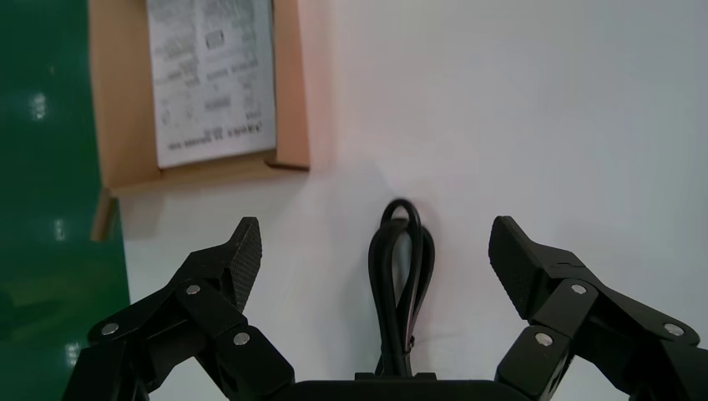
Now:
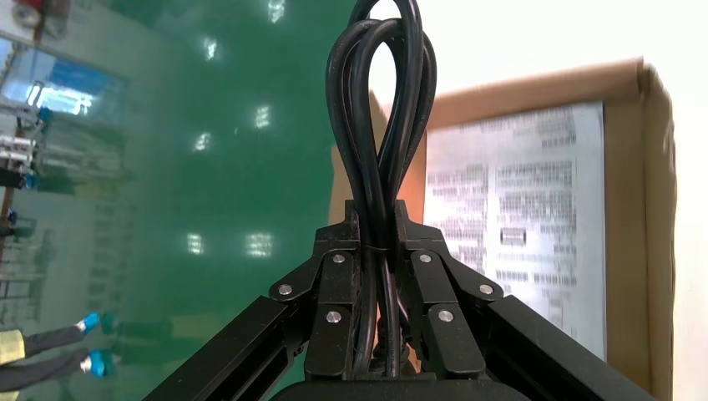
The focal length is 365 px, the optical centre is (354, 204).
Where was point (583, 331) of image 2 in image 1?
[265, 102]
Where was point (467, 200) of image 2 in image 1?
[180, 18]
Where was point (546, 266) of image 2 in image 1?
[238, 57]
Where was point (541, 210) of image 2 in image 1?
[231, 9]
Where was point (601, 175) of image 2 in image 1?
out of view
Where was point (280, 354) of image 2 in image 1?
on the gripper
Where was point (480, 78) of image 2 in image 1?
out of view
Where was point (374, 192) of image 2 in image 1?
moved
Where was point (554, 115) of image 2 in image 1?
out of view
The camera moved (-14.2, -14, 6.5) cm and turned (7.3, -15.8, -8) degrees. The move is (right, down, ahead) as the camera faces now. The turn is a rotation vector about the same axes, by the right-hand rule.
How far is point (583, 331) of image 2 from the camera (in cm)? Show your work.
Match in image 1: (265, 102)
Lens distortion: small
Corrected for the turn = (265, 102) rotated by (-7.3, 15.8, 8) degrees = (379, 149)
Disparity in x = 379 - 583 = -204 px
Pixels from centre = 379 - 354 = 25 px
Depth = (focal length × move right - pixels from centre × move ahead) / disparity = (365 × (-14.2) - 25 × 6.5) / (-204) = (-5183 - 162.5) / (-204) = -5345.5 / (-204) = 26.2 cm
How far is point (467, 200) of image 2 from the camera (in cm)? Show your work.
Match in image 1: (180, 18)
Lens distortion: small
Corrected for the turn = (180, 18) rotated by (-7.3, 15.8, 8) degrees = (318, 72)
Disparity in x = 318 - 467 = -149 px
Pixels from centre = 318 - 354 = -36 px
Depth = (focal length × move right - pixels from centre × move ahead) / disparity = (365 × (-14.2) - (-36) × 6.5) / (-149) = (-5183 - (-234)) / (-149) = -4949 / (-149) = 33.2 cm
